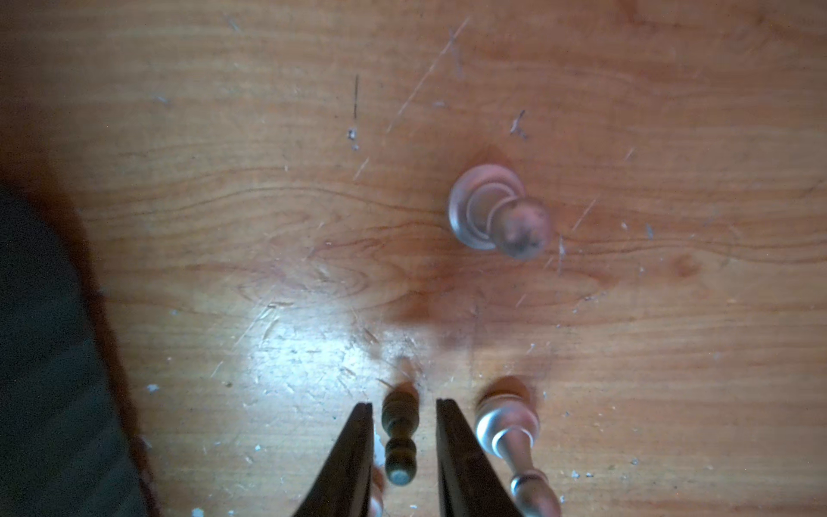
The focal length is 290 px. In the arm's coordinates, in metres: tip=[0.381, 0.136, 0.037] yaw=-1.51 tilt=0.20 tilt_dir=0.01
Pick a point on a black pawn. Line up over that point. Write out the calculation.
Black pawn: at (400, 406)
Spot straight below the gripper: (406, 372)
Offset right in the image ≈ -0.002 m
Offset up in the image ≈ -0.011 m
Image right, in the arm's axes = (cos(yaw), sin(yaw)) = (cos(-1.51), sin(-1.51)) = (0.061, -0.998)
Image up, in the arm's axes = (-sin(yaw), cos(yaw)) = (0.998, 0.061)
Move = offset right × image right + offset up × image up = -0.002 × (0.061, -0.998) + (-0.011) × (0.998, 0.061) = (-0.011, 0.001) m
Target = tip + move = (0.381, 0.136) + (-0.011, 0.001) = (0.370, 0.137) m
Length of the move = √((-0.011)² + 0.001²) = 0.011 m
Already lined up (within 0.02 m)? 0.011 < 0.02, so yes
